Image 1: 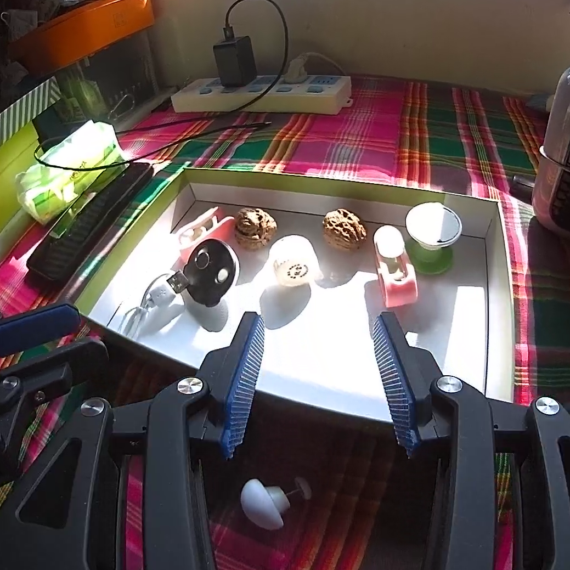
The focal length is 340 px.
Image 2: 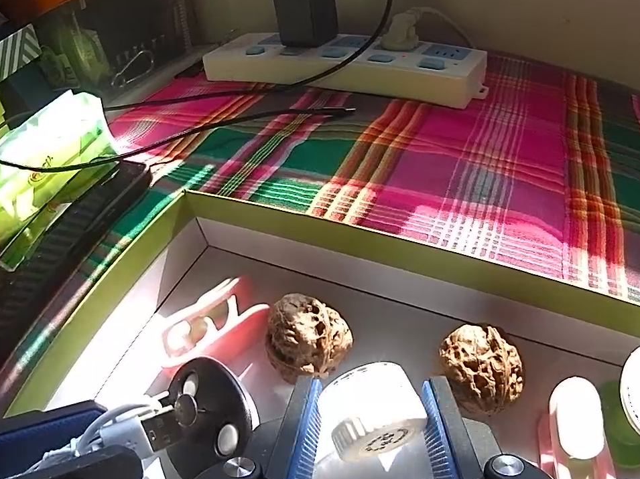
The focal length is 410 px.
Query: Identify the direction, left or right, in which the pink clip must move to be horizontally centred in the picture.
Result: right
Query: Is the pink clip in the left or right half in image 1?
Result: right
